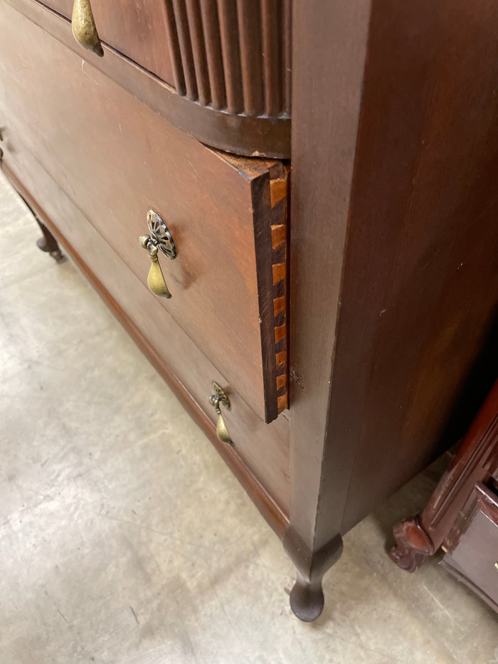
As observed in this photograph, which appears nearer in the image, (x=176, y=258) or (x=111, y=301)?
(x=176, y=258)

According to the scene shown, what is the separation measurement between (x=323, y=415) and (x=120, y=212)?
0.28 metres

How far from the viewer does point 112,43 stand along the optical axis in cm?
33

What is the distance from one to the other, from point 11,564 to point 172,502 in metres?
0.31

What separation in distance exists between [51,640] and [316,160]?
3.08ft

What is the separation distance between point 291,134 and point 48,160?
54cm

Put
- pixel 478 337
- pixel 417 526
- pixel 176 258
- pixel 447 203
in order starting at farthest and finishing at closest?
pixel 417 526 → pixel 478 337 → pixel 176 258 → pixel 447 203

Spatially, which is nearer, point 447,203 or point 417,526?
point 447,203

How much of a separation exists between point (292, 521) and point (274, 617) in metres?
0.29

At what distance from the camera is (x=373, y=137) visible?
0.24 m

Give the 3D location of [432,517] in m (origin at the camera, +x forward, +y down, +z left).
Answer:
(0.78, 0.28, -0.27)

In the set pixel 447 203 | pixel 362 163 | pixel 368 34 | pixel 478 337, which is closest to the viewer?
pixel 368 34

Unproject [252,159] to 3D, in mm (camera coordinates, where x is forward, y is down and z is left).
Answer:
(291, -96, -2)

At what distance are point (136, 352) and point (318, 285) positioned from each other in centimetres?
100

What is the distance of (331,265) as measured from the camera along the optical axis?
12.0 inches

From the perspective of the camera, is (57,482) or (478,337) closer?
(478,337)

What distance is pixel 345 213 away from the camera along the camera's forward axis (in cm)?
27

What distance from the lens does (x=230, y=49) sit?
0.24 metres

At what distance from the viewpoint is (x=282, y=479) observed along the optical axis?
65 cm

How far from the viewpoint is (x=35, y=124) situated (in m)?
0.66

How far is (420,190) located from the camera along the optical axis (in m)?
0.29

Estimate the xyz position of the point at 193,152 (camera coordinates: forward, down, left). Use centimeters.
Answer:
(32, -11, 3)

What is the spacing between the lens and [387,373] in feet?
1.47
